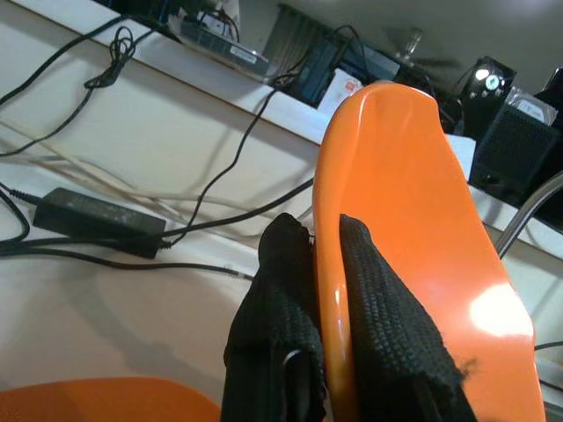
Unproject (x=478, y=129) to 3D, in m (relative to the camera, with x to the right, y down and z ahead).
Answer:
(0.333, -0.148, 0.594)

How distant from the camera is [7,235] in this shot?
1.086ft

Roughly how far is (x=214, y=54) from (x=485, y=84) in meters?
0.56

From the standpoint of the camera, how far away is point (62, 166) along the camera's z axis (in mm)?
427

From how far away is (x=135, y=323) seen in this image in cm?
31.6

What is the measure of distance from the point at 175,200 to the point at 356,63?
1.000 feet

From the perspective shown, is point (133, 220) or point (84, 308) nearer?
point (84, 308)

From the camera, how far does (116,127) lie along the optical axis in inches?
17.15

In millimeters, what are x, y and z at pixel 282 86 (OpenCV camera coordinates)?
(0, -153, 415)

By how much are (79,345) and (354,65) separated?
0.45 metres

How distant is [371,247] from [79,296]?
314 mm

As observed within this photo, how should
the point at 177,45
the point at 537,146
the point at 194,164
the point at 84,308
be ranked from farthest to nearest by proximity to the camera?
the point at 537,146 → the point at 194,164 → the point at 177,45 → the point at 84,308

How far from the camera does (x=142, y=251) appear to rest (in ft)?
1.32

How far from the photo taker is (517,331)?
0.17 meters

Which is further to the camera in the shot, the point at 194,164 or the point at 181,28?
the point at 194,164

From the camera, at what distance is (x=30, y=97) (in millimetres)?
417

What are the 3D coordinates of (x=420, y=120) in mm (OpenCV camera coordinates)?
(59, -41, 150)

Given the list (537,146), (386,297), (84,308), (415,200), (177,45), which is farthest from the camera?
(537,146)

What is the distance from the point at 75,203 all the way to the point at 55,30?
0.19m

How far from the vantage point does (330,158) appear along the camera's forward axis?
85 millimetres

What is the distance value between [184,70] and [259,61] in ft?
0.29

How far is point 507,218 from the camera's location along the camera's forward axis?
1.590 feet

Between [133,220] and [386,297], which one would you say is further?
[133,220]
